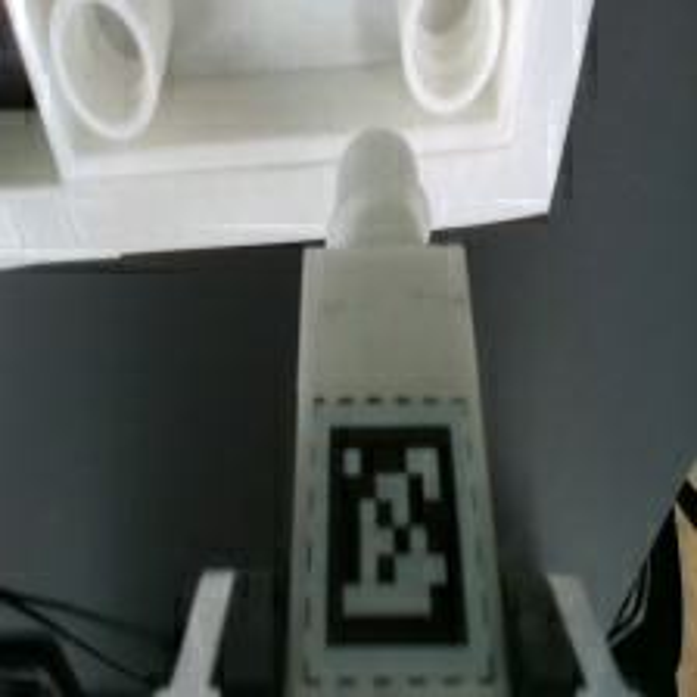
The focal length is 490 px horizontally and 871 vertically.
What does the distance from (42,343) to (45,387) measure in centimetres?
2.0

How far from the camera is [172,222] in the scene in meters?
0.193

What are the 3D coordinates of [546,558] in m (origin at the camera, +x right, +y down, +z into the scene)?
(0.150, 0.094, 0.384)

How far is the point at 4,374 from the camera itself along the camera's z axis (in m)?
0.267

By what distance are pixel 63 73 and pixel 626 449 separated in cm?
33.3

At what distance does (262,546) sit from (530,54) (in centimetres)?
26.2

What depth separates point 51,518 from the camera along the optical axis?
0.326 m

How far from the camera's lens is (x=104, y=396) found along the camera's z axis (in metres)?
0.278

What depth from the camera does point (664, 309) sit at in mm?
271

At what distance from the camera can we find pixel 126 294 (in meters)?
0.248

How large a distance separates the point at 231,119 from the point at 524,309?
16.4 centimetres

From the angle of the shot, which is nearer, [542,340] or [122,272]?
[122,272]

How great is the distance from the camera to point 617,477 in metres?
0.340

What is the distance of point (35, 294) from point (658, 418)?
360 millimetres

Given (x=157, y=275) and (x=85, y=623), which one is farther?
(x=85, y=623)

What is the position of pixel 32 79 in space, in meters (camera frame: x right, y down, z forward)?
(-0.107, -0.049, 0.164)

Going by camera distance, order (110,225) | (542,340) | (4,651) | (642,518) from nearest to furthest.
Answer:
(110,225)
(542,340)
(642,518)
(4,651)

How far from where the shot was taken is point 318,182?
0.619 feet

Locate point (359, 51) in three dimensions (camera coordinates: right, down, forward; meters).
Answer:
(0.002, -0.065, 0.195)

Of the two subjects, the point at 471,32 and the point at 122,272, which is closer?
the point at 471,32

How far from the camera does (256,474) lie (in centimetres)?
31.7

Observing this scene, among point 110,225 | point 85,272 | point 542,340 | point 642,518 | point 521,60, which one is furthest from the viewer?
point 642,518

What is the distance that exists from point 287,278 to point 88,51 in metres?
0.103
